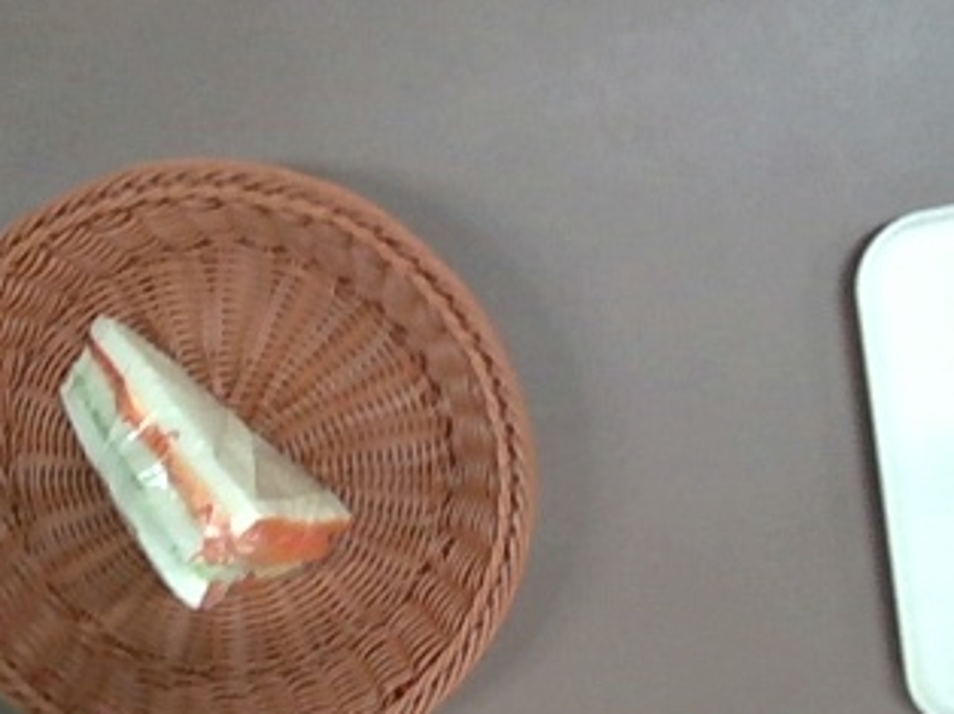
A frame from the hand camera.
Q: Would a negative result for the width of the sandwich minus the width of the basket at pixel column 432, row 600 indicate a calculation mistake? Format: JSON
A: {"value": "no"}
Q: Suppose the image is mirrored so that its top and bottom trade places. Is the sandwich then on the left or right side? Format: JSON
A: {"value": "left"}
Q: Set down on a tray, which would leave less free space on it, the sandwich or the basket at pixel column 432, row 600? Format: JSON
A: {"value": "the basket"}
Q: When adding a border on one side to centre the sandwich, which side gets the border, left or right? Format: JSON
A: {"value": "left"}
